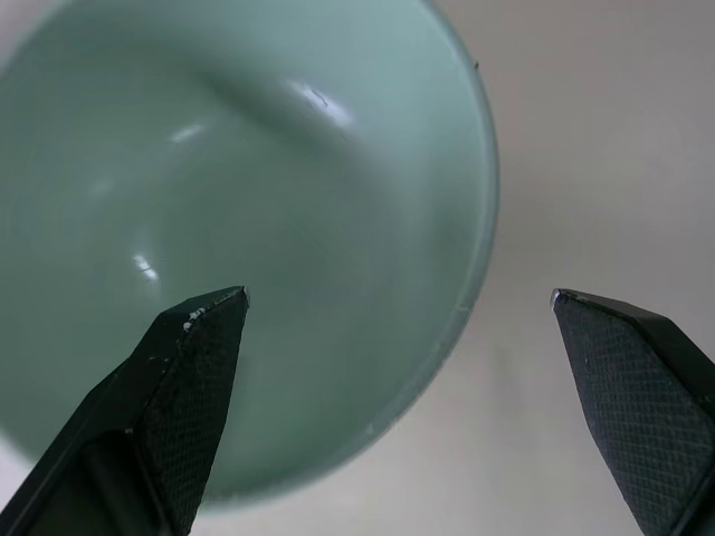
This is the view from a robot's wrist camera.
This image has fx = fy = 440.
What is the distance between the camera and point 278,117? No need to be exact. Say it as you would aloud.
fourteen centimetres

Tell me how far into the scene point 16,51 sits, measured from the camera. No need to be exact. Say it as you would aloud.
eleven centimetres

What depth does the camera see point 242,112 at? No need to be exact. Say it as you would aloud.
fourteen centimetres

